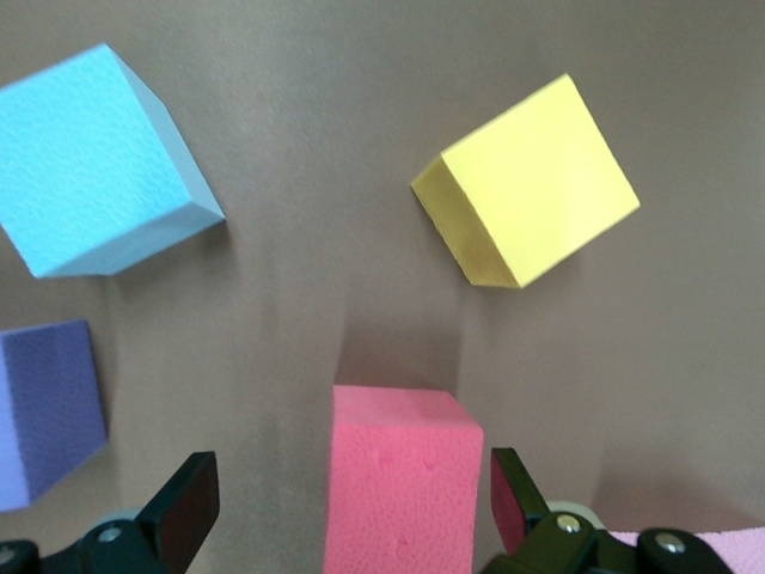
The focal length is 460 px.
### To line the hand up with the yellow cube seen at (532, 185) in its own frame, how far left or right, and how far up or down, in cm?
Go 7 centimetres to the right and 10 centimetres up.

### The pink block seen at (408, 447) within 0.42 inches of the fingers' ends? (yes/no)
No.

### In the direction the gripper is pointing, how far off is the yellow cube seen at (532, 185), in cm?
About 3 centimetres.

